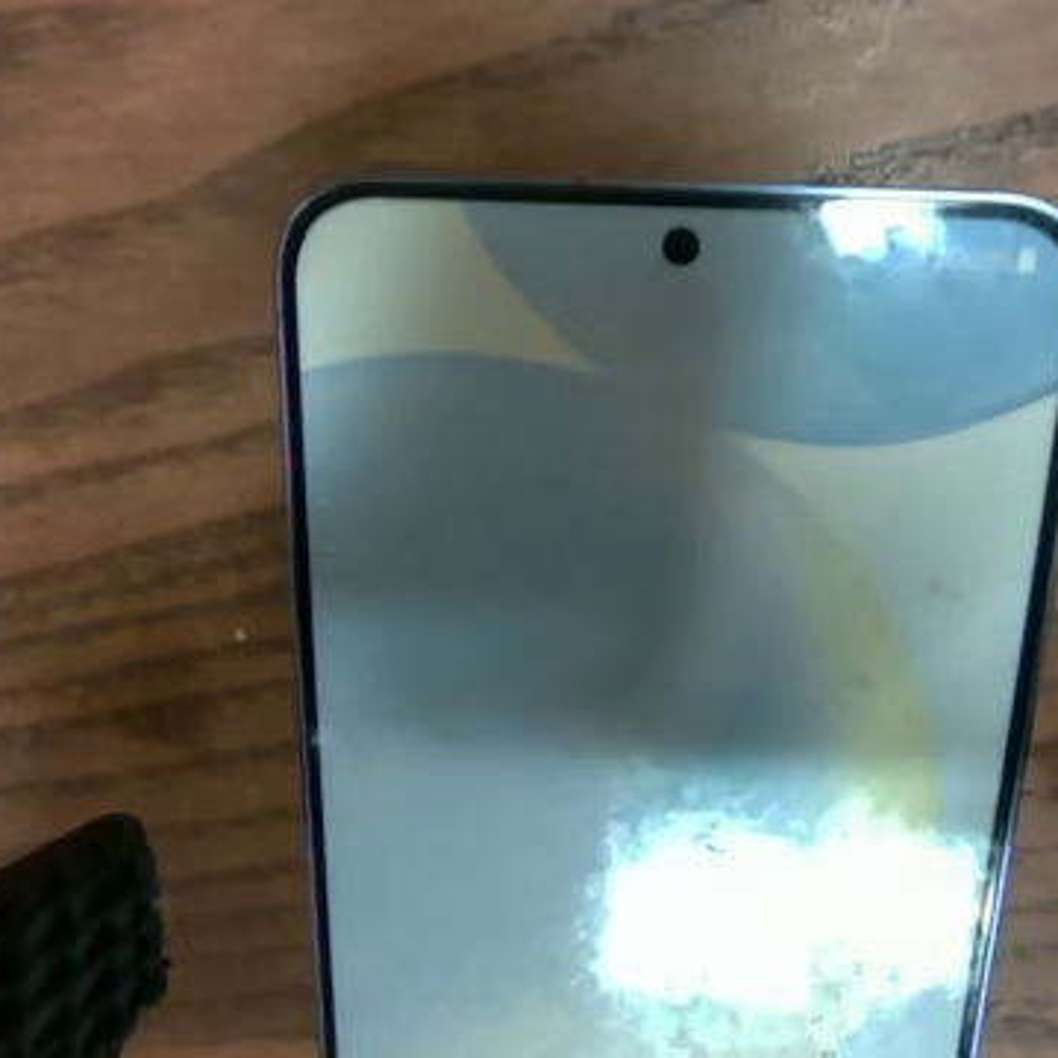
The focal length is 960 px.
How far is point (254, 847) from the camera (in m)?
0.114
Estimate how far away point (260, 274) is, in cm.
9.7
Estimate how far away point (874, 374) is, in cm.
8.8
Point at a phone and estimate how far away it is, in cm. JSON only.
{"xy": [677, 562], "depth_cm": 9.4}
